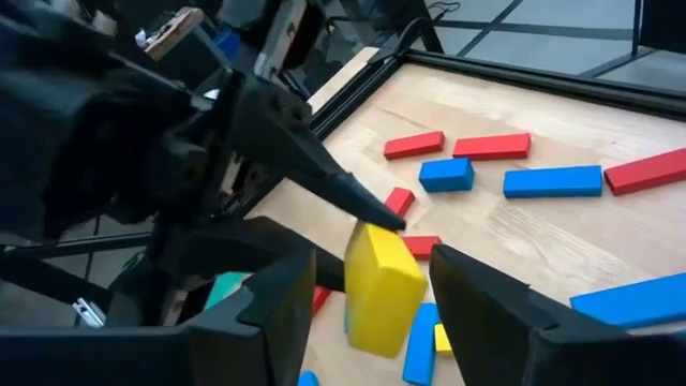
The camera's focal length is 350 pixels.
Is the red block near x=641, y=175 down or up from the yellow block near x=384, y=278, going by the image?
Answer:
up
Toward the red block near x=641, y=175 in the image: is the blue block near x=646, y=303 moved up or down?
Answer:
up
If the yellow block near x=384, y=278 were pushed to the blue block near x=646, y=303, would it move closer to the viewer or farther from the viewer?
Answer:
farther
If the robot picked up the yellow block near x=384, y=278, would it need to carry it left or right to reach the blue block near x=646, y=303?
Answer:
right
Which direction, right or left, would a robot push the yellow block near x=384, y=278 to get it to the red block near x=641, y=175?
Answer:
right
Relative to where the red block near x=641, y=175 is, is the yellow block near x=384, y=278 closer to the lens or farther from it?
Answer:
closer
